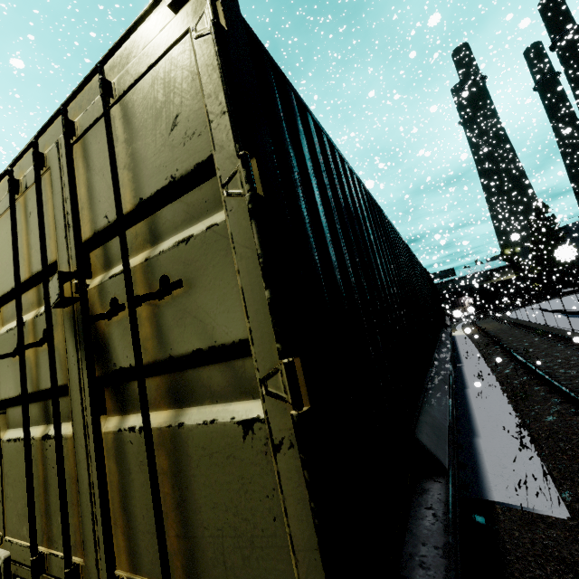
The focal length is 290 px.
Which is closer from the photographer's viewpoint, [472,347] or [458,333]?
[472,347]

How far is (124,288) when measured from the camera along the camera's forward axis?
4.46 ft

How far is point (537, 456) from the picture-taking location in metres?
4.55

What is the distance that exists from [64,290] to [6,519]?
63.2 inches

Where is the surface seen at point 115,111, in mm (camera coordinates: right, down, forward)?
(-878, -896, 1459)

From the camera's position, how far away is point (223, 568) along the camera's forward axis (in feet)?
3.31

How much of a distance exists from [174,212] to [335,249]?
3.21 feet

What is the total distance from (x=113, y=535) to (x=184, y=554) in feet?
1.53

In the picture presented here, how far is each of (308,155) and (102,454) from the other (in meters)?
1.99

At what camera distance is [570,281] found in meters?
48.6

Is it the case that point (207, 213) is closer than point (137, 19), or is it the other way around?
point (207, 213)

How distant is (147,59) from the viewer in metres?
1.33

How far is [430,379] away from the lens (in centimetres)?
344

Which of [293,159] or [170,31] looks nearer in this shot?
[170,31]

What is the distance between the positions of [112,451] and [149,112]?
157cm

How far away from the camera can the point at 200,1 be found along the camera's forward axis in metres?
1.17

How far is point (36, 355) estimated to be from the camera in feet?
5.78

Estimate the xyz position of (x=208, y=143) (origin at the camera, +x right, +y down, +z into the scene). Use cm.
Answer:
(-32, -57, 113)

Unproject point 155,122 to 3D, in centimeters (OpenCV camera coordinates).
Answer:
(-60, -75, 130)

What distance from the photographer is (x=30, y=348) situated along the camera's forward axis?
181cm

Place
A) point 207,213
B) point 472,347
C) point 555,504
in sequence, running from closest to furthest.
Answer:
point 207,213 < point 555,504 < point 472,347

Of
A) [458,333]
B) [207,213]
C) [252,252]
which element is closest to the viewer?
[252,252]

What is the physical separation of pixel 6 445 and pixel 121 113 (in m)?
2.22
